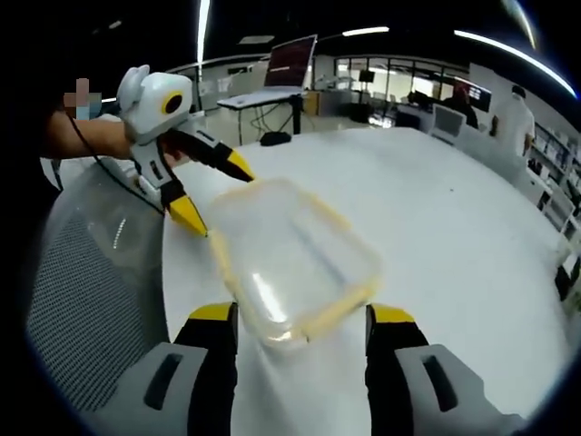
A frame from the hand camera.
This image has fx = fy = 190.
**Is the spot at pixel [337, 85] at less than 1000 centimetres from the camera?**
Yes

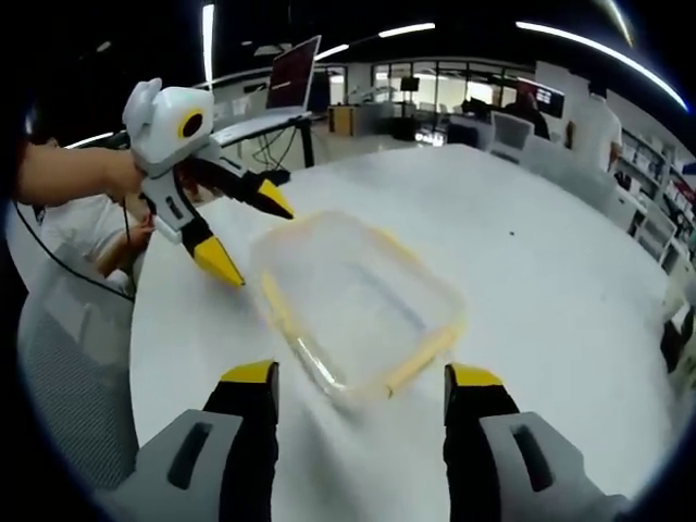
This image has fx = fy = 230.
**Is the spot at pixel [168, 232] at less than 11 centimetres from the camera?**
No

